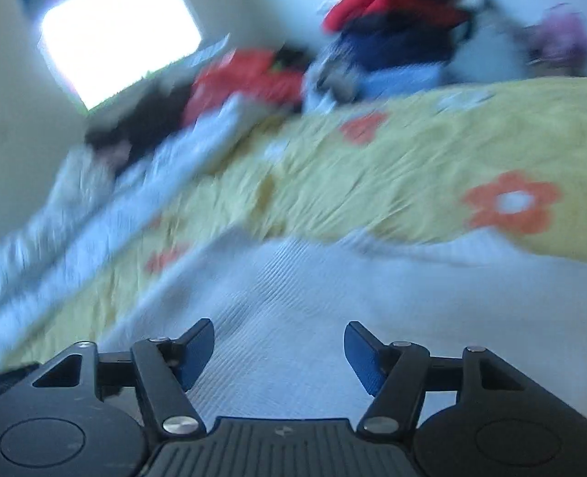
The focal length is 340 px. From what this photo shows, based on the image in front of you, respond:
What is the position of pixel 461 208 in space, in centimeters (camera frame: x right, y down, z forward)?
(15.1, -2.8, 27.7)

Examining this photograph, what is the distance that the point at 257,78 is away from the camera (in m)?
0.916

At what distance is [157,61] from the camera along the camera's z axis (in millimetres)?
1977

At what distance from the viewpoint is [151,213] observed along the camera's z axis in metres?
0.553

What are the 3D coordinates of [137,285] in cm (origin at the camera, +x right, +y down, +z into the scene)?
(-21.0, 6.3, 41.9)

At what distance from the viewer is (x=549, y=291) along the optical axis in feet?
0.549

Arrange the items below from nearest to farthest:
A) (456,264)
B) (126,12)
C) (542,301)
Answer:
(542,301) < (456,264) < (126,12)

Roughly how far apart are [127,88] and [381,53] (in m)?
1.580

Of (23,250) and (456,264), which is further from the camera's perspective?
(23,250)

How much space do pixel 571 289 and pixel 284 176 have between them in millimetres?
391

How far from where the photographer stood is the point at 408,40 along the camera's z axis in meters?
1.238

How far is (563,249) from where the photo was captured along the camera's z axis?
0.191 metres

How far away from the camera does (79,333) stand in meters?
0.380

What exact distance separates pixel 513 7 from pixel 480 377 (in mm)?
2188

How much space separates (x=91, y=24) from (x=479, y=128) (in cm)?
235.2

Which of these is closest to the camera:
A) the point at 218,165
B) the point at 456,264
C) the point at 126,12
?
the point at 456,264

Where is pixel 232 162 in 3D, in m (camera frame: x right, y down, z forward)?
(-0.116, -0.145, 0.625)

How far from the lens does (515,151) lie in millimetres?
303

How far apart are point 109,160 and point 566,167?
3.551ft

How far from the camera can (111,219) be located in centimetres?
55.0

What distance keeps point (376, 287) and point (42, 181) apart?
203.0 cm

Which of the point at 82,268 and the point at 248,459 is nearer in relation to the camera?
the point at 248,459

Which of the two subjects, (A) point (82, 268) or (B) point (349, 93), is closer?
(A) point (82, 268)
